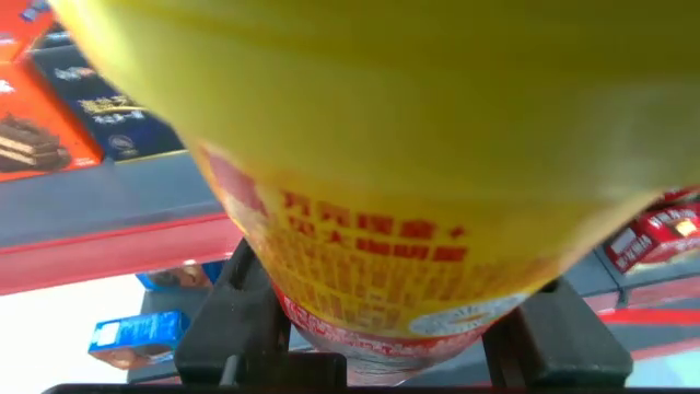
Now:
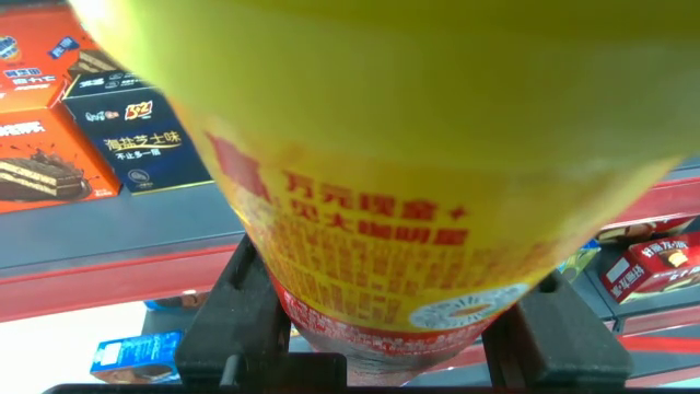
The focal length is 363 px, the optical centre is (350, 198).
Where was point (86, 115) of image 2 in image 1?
[56, 71]
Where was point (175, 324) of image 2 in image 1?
[173, 304]
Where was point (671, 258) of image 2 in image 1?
[678, 227]
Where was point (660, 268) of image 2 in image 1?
[667, 238]
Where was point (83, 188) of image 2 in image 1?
[61, 157]
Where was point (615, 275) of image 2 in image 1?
[620, 246]
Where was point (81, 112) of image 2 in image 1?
[50, 67]
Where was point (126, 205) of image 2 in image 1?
[110, 174]
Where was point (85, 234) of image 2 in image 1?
[67, 205]
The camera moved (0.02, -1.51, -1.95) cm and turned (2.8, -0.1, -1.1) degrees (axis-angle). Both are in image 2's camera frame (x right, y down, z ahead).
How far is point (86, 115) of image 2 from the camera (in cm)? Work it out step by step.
Match in image 1: (56, 71)
Lens distortion: small
Without the rotation = (56, 71) rotated by (-2.8, 0.1, 1.1) degrees = (64, 85)
Parallax in y = 85 − 115 = -30 px
Pixels from centre = 85 − 198 = -113 px
Depth = (focal length × move down − pixels from centre × move ahead) ÷ parallax = (363 × (-1.51) − (-113) × (-1.95)) ÷ (-30) = (-548.13 − 220.35) ÷ (-30) = -768.48 ÷ (-30) = 25.6 cm
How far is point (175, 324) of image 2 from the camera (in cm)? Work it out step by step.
Match in image 1: (173, 304)
Lens distortion: small
Without the rotation = (173, 304) rotated by (-2.8, 0.1, 1.1) degrees = (169, 320)
Parallax in x = 169 − 175 = -6 px, too small to triangulate
Depth ≈ 63.3 cm
